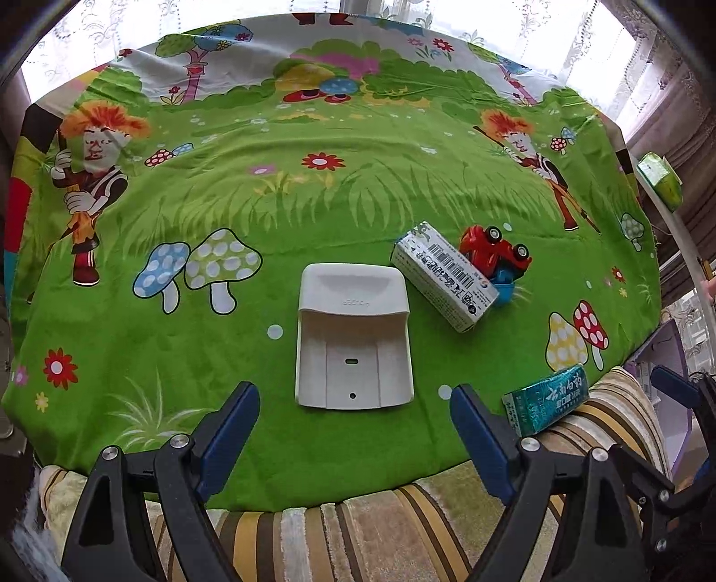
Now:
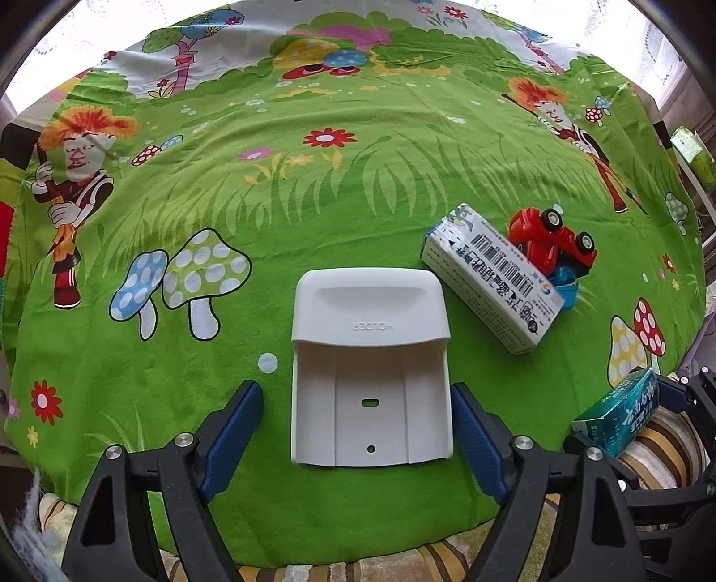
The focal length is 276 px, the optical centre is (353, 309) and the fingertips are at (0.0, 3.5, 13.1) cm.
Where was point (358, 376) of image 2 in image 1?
[342, 342]
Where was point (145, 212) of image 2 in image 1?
[163, 208]
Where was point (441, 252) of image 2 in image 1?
[405, 256]
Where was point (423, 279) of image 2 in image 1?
[391, 272]
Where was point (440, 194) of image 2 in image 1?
[408, 213]
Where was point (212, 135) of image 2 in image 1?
[222, 148]
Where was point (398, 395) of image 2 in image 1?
[372, 356]
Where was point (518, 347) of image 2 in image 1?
[462, 326]
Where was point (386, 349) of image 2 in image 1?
[365, 318]
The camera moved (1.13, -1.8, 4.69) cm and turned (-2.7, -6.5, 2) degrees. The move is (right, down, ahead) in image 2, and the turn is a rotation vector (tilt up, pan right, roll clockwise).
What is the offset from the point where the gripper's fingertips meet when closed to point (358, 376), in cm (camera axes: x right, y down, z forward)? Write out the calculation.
Same point in image 1: (342, 342)
Lens distortion: small
Corrected for the turn = (342, 342) rotated by (2.7, 6.5, -2) degrees = (374, 329)
Parallax in y = 329 - 376 = -47 px
Pixels from centre = 329 - 309 = 20 px
Depth = (focal length × move down - pixels from centre × move ahead) / parallax = (276 × (-1.8) - 20 × 4.69) / (-47) = (-496.8 - 93.8) / (-47) = -590.6 / (-47) = 12.6 cm
Right of the camera = (x - centre x) × depth / focal length = (358 - 353) × 12.6 / 276 = 0.2 cm
Down from the camera = (y - centre y) × depth / focal length = (376 - 309) × 12.6 / 276 = 3.1 cm
From the fingertips = (right, down, depth) - fingertips = (0.2, 3.1, 12.6) - (0.0, 3.5, 13.1) = (0.2, -0.4, -0.5) cm
Between the fingers? yes
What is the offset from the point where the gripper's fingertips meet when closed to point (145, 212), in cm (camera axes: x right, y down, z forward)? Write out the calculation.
Same point in image 1: (163, 208)
Lens distortion: too large to triangulate
Depth by eye ≈ 16.0 cm
Right of the camera ≈ -16.2 cm
Down from the camera ≈ -7.6 cm
From the fingertips = (right, down, depth) - fingertips = (-16.2, -7.6, 16.0) - (0.0, 3.5, 13.1) = (-16.2, -11.1, 2.9) cm
Between the fingers? no
